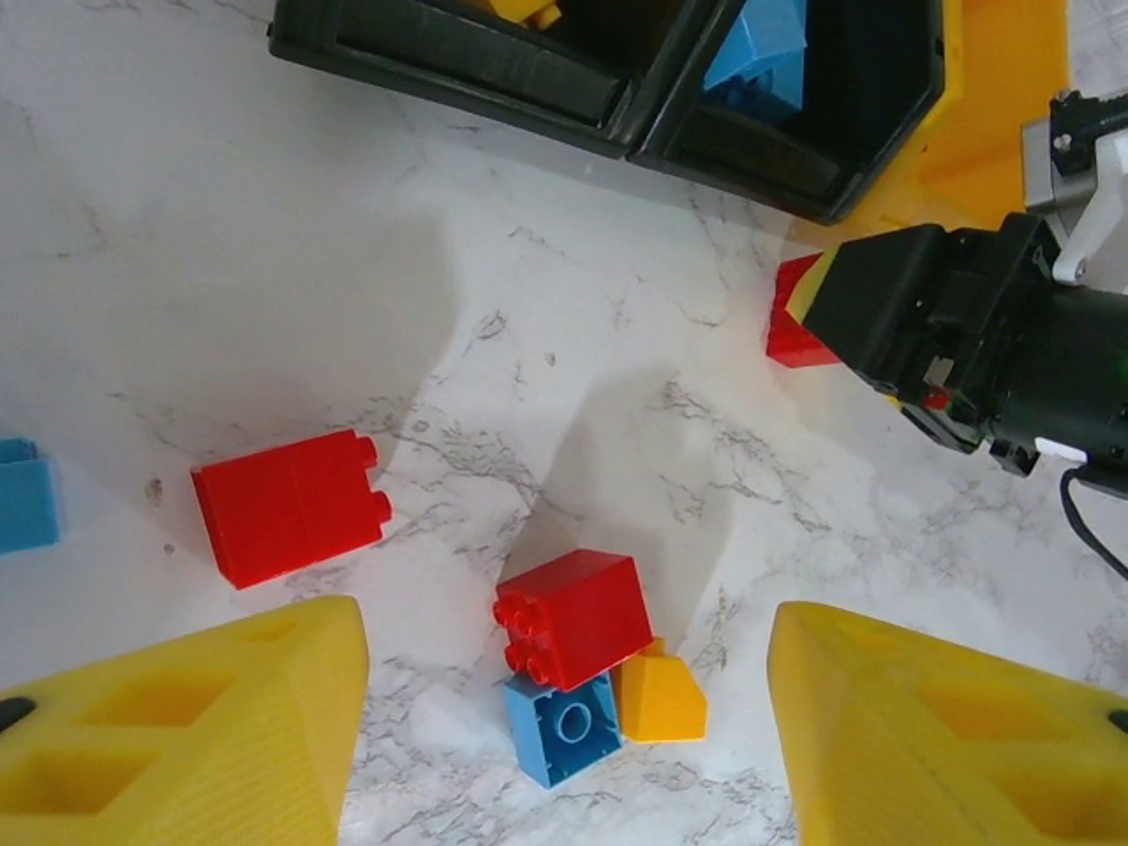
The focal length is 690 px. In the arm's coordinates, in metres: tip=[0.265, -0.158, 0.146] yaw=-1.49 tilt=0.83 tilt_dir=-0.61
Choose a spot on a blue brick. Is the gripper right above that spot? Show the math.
Blue brick: pixel (561, 727)
Where the gripper would land: (342, 560)
Gap right in the picture ≈ 0.076 m
Gap up in the picture ≈ -0.059 m
Picture right, in the arm's axes = (cos(yaw), sin(yaw)) = (cos(-1.49), sin(-1.49)) = (0.081, -0.997)
Picture up, in the arm's axes = (-sin(yaw), cos(yaw)) = (0.997, 0.081)
Move = gap right * picture right + gap up * picture up = 0.076 * (0.081, -0.997) + (-0.059) * (0.997, 0.081) = (-0.053, -0.081) m
New position = tip + move = (0.265, -0.158) + (-0.053, -0.081) = (0.212, -0.239) m
Distance to move = sqrt((-0.053)^2 + (-0.081)^2) = 0.097 m
Lined up (within 0.02 m)? 0.097 >= 0.02, so no
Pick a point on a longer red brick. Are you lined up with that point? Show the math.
Longer red brick: pixel (289, 506)
Where the gripper would land: (342, 560)
Gap right in the picture ≈ -0.014 m
Gap up in the picture ≈ 0.014 m
Picture right, in the arm's axes = (cos(yaw), sin(yaw)) = (cos(-1.49), sin(-1.49)) = (0.081, -0.997)
Picture up, in the arm's axes = (-sin(yaw), cos(yaw)) = (0.997, 0.081)
Move = gap right * picture right + gap up * picture up = -0.014 * (0.081, -0.997) + 0.014 * (0.997, 0.081) = (0.013, 0.015) m
New position = tip + move = (0.265, -0.158) + (0.013, 0.015) = (0.278, -0.143) m
Distance to move = sqrt(0.013^2 + 0.015^2) = 0.01985 m
Lined up (within 0.02 m)? 0.01985 < 0.02, so yes
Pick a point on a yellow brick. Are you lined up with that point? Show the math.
Yellow brick: pixel (661, 697)
Where the gripper would land: (342, 560)
Gap right in the picture ≈ 0.111 m
Gap up in the picture ≈ -0.052 m
Picture right, in the arm's axes = (cos(yaw), sin(yaw)) = (cos(-1.49), sin(-1.49)) = (0.081, -0.997)
Picture up, in the arm's axes = (-sin(yaw), cos(yaw)) = (0.997, 0.081)
Move = gap right * picture right + gap up * picture up = 0.111 * (0.081, -0.997) + (-0.052) * (0.997, 0.081) = (-0.043, -0.115) m
New position = tip + move = (0.265, -0.158) + (-0.043, -0.115) = (0.222, -0.273) m
Distance to move = sqrt((-0.043)^2 + (-0.115)^2) = 0.123 m
Lined up (within 0.02 m)? 0.123 >= 0.02, so no
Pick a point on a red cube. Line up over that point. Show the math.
Red cube: pixel (573, 617)
Where the gripper would land: (342, 560)
Gap right in the picture ≈ 0.073 m
Gap up in the picture ≈ -0.022 m
Picture right, in the arm's axes = (cos(yaw), sin(yaw)) = (cos(-1.49), sin(-1.49)) = (0.081, -0.997)
Picture up, in the arm's axes = (-sin(yaw), cos(yaw)) = (0.997, 0.081)
Move = gap right * picture right + gap up * picture up = 0.073 * (0.081, -0.997) + (-0.022) * (0.997, 0.081) = (-0.016, -0.075) m
New position = tip + move = (0.265, -0.158) + (-0.016, -0.075) = (0.249, -0.233) m
Distance to move = sqrt((-0.016)^2 + (-0.075)^2) = 0.077 m
Lined up already (within 0.02 m)? 0.077 >= 0.02, so no
